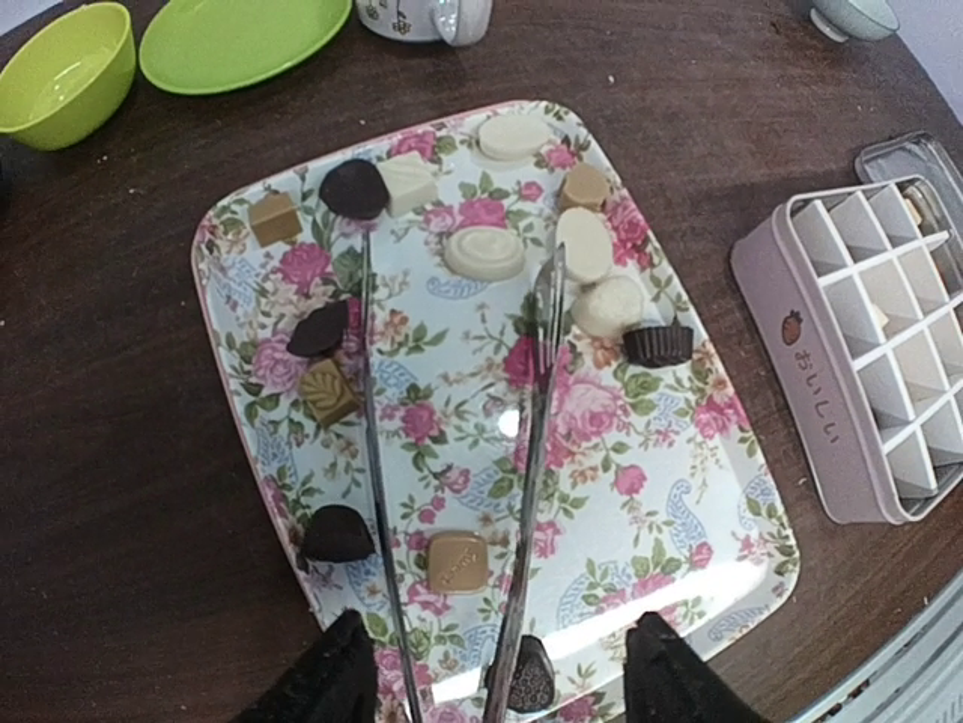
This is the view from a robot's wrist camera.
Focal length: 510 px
Determine how far the end effector tips are from the floral tray located at column 664, row 515. (Unit: cm) Reply in plain English.
=> About 15cm from the floral tray located at column 664, row 515.
left or right of the jaws: the floral mug located at column 410, row 21
Reply in plain English.
=> The answer is left.
which way in the cam pic up or down so the jaws face the floral mug located at column 410, row 21
Reply in plain English.
=> Up.
Along the direction of approach, how far does the chocolate located at column 352, row 192 lie ahead of the tips? (Unit: cm) Reply in plain English.
=> It's 18cm.
